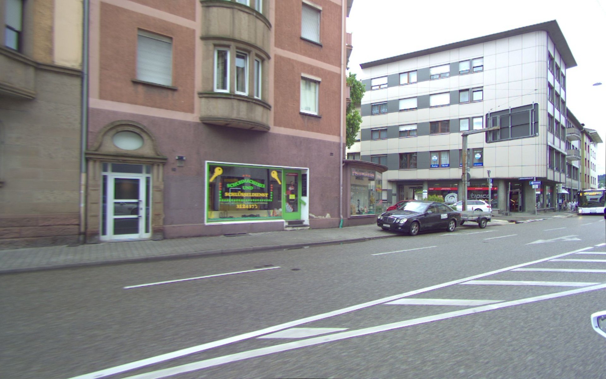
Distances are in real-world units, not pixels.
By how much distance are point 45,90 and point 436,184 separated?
3478 centimetres

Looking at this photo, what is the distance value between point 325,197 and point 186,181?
20.6 ft

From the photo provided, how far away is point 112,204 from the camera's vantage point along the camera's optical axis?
1002cm

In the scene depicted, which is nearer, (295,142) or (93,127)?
(93,127)

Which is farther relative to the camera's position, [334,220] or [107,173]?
[334,220]

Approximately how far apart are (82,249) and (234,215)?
5.07 metres

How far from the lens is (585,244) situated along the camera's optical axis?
379 inches

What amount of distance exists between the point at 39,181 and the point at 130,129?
2.81 m

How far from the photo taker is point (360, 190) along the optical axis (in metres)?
17.6

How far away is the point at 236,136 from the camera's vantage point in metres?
12.0

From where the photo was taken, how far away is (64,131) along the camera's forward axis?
29.9ft

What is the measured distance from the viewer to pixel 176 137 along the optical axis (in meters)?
10.8

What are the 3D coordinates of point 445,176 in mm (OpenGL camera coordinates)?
(15487, 1629, -34337)

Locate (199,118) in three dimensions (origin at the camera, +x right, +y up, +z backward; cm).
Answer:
(-381, 255, -1124)

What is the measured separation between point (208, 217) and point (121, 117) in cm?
422

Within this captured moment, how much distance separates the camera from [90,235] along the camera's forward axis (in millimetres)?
9328

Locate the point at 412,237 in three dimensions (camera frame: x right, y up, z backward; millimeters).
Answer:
(4231, -1705, -12241)

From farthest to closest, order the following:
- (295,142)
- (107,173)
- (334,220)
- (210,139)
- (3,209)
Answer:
(334,220)
(295,142)
(210,139)
(107,173)
(3,209)

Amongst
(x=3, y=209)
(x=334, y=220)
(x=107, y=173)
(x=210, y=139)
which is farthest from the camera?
(x=334, y=220)

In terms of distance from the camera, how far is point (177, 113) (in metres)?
10.8

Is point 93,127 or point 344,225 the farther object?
point 344,225

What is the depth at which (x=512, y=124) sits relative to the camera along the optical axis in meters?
18.1

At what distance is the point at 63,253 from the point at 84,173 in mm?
2582
